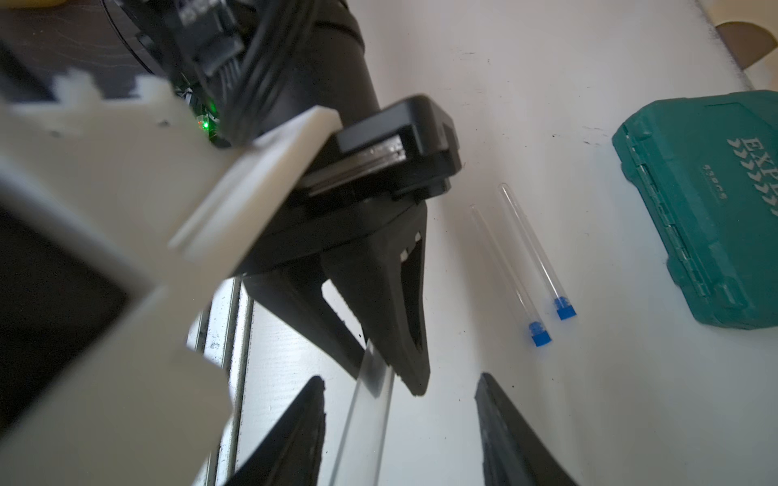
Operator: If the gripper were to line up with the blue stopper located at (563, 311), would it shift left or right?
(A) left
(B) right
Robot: (B)
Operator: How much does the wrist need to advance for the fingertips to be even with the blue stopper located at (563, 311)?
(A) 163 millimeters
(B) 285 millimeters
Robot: (A)
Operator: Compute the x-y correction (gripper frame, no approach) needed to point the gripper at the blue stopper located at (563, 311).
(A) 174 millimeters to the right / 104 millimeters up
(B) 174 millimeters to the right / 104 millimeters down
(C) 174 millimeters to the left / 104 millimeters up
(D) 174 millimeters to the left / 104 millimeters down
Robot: (B)
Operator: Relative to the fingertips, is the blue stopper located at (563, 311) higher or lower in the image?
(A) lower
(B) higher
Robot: (B)
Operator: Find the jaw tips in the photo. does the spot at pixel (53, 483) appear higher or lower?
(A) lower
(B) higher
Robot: (A)
